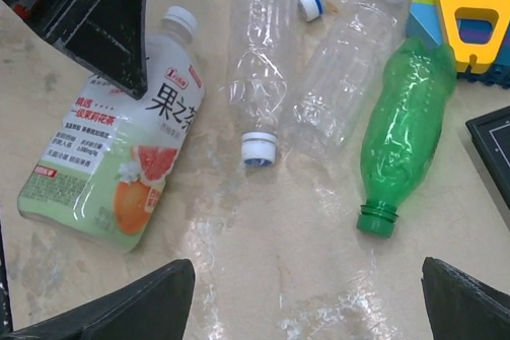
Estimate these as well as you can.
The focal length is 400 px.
Operator: If you slide a card upward over the picture from the bottom, which of the green bottle at 405,128 or the white bottle cap at 309,4 disappears sooner?
a: the white bottle cap b: the green bottle
Robot: b: the green bottle
Operator: Would sliding the green bottle at 405,128 a little rightward in the image bring it nearer to the white bottle cap at 309,4?
a: yes b: no
Robot: b: no
Operator: If this photo were rotated 180 degrees, would the green bottle at 405,128 end up left of centre?
a: no b: yes
Robot: b: yes
